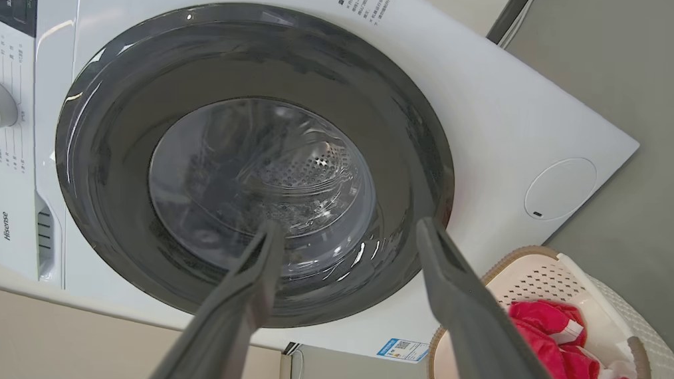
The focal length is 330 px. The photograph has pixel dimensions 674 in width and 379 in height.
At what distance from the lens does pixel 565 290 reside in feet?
1.469

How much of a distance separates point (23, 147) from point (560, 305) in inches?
29.35

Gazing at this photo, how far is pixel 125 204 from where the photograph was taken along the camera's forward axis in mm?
417

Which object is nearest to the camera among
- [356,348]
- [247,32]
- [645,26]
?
[247,32]

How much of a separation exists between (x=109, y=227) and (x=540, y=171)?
57.6cm

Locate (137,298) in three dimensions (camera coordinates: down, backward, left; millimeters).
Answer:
(181, -548, 332)

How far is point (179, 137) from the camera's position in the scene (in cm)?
39.3

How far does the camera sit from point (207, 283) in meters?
0.514

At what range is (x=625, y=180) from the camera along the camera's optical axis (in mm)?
444

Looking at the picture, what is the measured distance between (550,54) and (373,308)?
622 mm

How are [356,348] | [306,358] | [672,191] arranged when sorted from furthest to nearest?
[306,358] > [356,348] > [672,191]

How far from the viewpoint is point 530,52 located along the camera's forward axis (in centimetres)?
68.9

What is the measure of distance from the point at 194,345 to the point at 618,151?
0.547 metres

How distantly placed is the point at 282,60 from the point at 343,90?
0.218 ft

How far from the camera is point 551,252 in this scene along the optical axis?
0.385 m

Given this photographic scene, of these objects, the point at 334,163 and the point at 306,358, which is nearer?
the point at 334,163

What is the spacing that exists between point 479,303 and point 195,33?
0.323 metres

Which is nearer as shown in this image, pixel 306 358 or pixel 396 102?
pixel 396 102

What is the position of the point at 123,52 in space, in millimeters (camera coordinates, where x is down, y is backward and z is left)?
(-132, -304, 205)

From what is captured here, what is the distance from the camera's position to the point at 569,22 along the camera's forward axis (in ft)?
1.991

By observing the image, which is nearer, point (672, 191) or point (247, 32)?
point (247, 32)

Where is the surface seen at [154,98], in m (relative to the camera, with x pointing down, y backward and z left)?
(-0.095, -0.335, 0.190)

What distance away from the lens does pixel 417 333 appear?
64.3 cm
